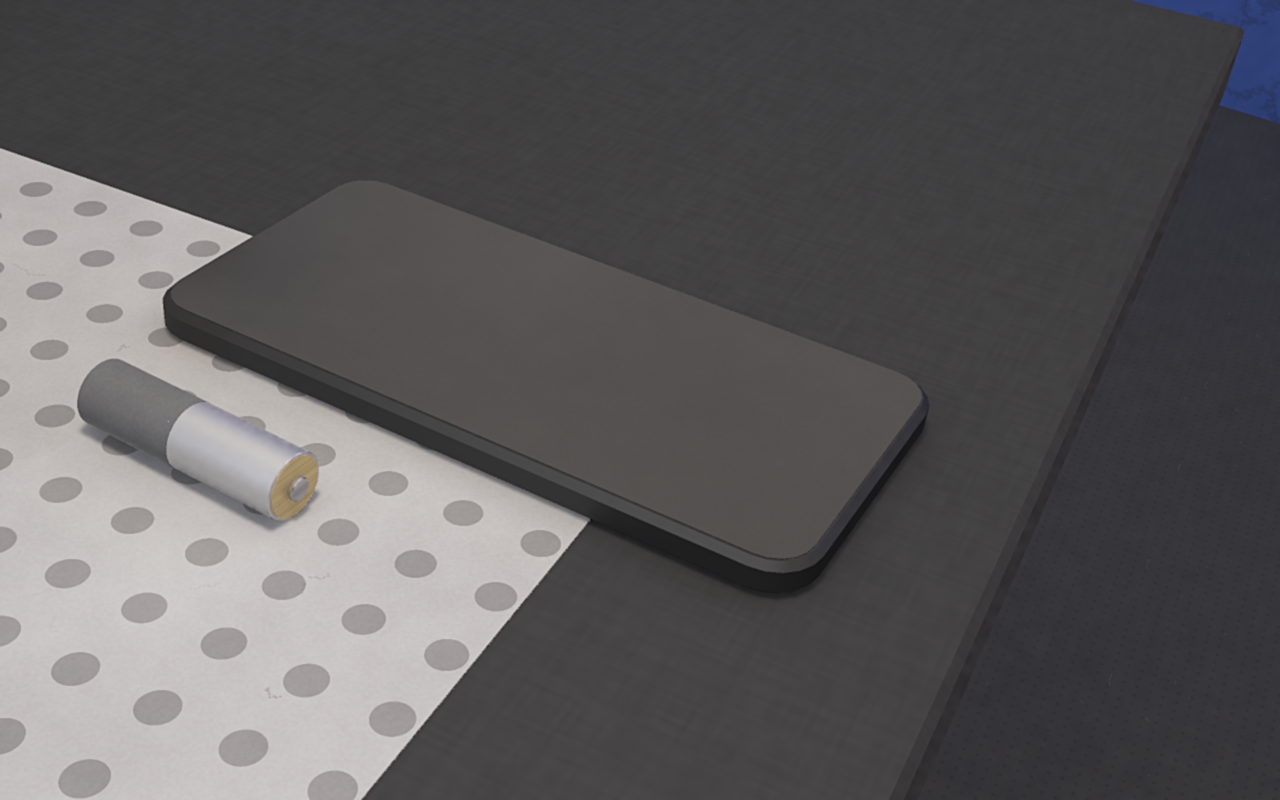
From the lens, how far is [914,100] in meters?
0.48

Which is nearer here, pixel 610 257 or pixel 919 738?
pixel 919 738

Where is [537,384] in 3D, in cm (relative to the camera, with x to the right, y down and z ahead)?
(-2.1, -0.3, 32.3)

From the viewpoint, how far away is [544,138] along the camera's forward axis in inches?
17.10

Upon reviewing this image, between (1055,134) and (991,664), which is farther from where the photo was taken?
(991,664)

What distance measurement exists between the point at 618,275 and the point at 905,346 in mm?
70

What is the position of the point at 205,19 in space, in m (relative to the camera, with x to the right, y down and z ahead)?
(-0.135, -0.118, 0.479)

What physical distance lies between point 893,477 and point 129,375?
0.511 feet

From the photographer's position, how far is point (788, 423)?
1.048ft

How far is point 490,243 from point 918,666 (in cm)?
15.1

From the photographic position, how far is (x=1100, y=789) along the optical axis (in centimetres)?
143.3

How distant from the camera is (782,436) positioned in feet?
1.03

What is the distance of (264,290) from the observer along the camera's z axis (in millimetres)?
342

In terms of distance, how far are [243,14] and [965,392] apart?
26.8 centimetres

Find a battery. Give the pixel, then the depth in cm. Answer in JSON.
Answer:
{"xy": [199, 439], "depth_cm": 29.1}

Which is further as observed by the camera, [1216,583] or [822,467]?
[1216,583]

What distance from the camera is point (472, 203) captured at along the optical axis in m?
0.40

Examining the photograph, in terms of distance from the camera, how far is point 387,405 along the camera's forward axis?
31.4 centimetres
